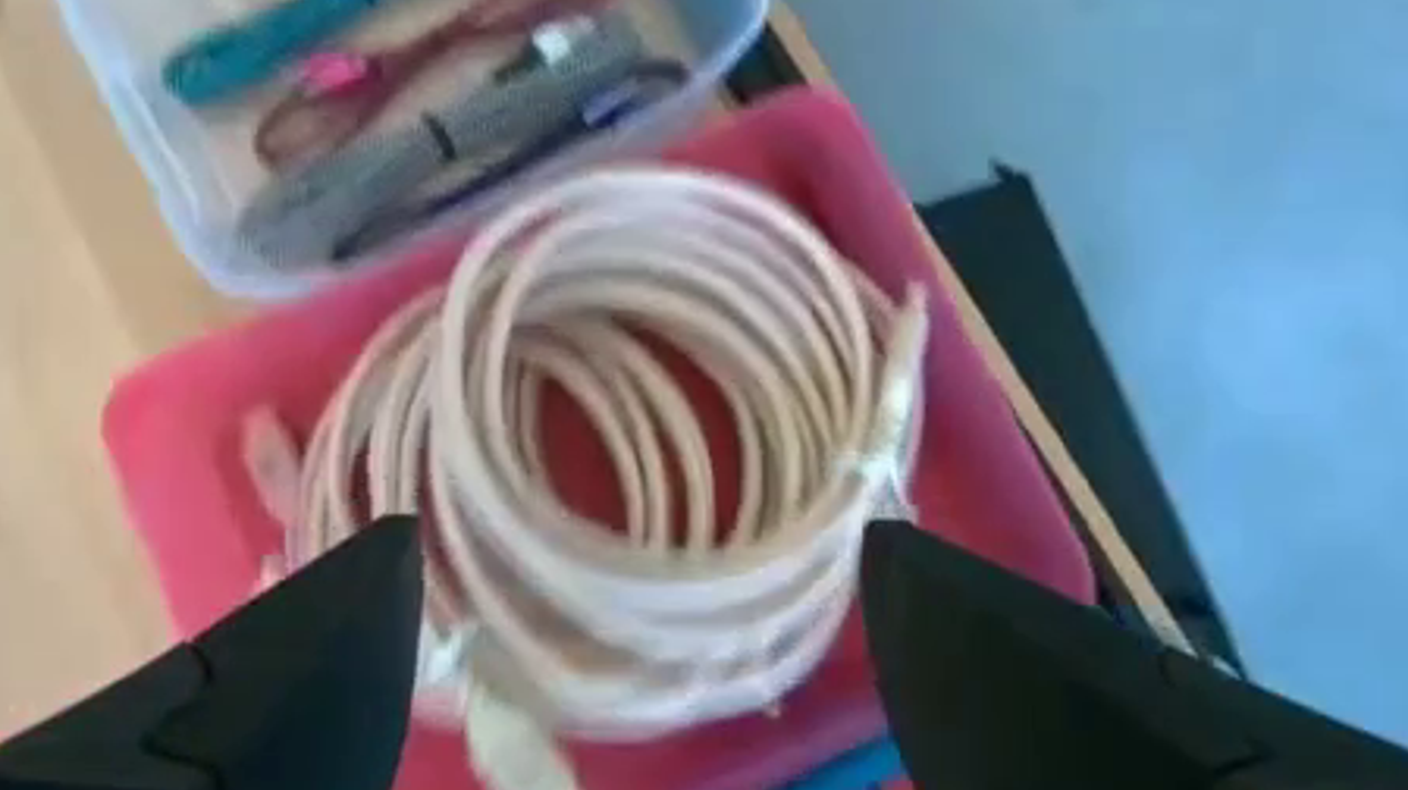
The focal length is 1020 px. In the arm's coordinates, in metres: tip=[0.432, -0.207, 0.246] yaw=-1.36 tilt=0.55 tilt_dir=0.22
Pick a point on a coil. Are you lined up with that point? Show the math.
Coil: pixel (638, 424)
Spot straight below the gripper: (601, 570)
Error right in the image ≈ 0.013 m
Error up in the image ≈ 0.044 m
Image right, in the arm's axes = (cos(yaw), sin(yaw)) = (cos(-1.36), sin(-1.36)) = (0.209, -0.978)
Image up, in the arm's axes = (-sin(yaw), cos(yaw)) = (0.978, 0.209)
Move = error right · image right + error up · image up = 0.013 · (0.209, -0.978) + 0.044 · (0.978, 0.209) = (0.046, -0.004) m
Target = tip + move = (0.432, -0.207) + (0.046, -0.004) = (0.478, -0.211) m
Length of the move = √(0.046² + (-0.004)²) = 0.046 m
Lined up (within 0.02 m)? 0.046 ≥ 0.02, so no
